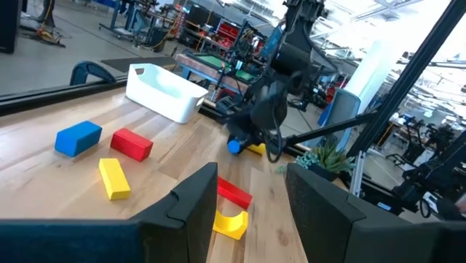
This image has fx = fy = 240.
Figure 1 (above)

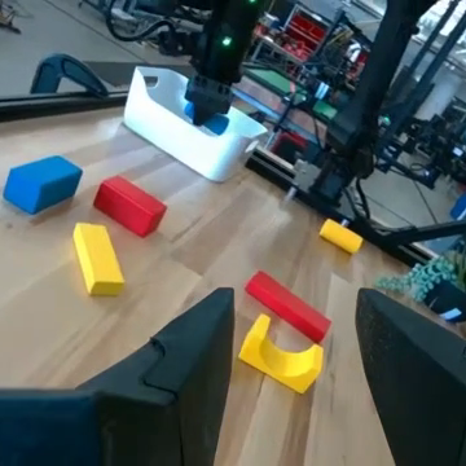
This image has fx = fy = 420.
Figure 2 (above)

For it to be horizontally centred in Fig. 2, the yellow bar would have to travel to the right.
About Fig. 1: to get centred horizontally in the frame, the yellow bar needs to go right.
